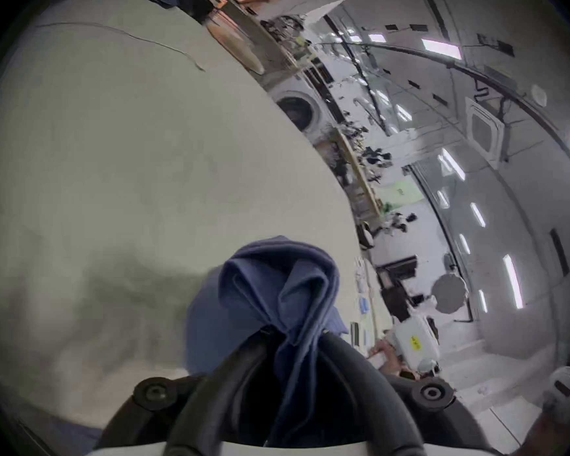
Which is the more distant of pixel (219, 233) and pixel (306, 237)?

pixel (306, 237)

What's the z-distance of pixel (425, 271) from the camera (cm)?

639.5

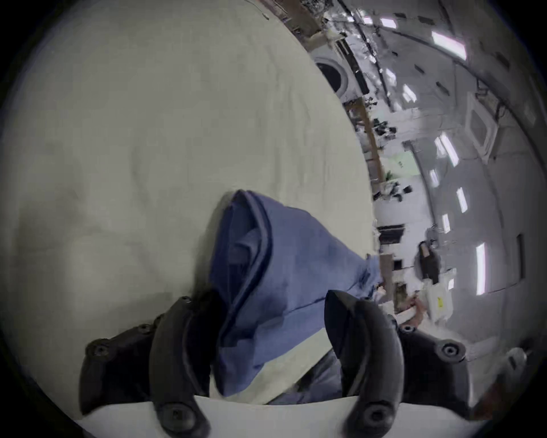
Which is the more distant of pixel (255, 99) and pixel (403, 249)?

pixel (403, 249)

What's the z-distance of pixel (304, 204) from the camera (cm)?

20.3

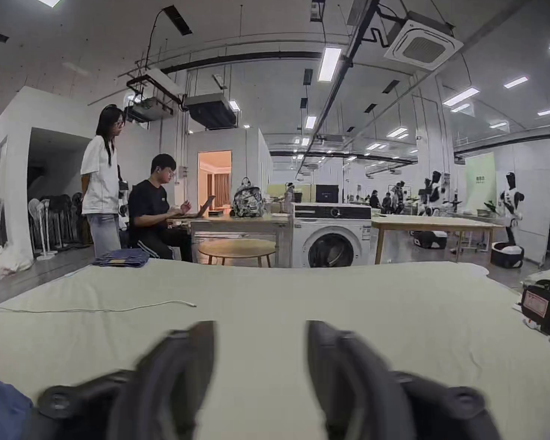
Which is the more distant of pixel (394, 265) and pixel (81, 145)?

pixel (81, 145)

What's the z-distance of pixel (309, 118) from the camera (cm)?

653.8

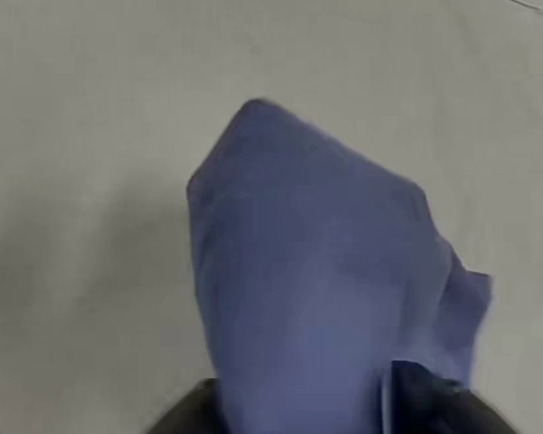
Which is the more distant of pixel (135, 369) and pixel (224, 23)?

pixel (224, 23)

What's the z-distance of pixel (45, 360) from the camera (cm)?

17.4

